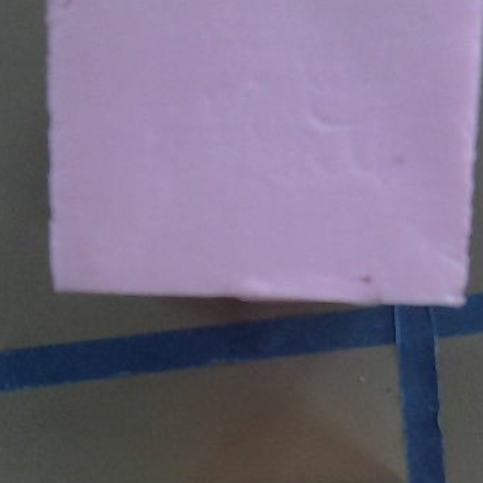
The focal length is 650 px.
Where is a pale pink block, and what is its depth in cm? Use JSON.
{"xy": [258, 144], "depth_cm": 9.5}
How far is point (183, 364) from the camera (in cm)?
15.7
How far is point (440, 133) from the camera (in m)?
0.096
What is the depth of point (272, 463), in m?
0.162
